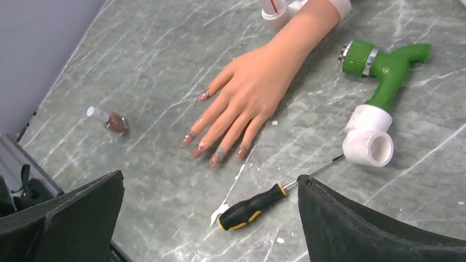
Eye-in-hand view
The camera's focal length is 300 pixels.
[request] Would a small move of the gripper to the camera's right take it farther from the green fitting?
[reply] No
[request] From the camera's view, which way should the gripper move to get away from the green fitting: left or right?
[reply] Left
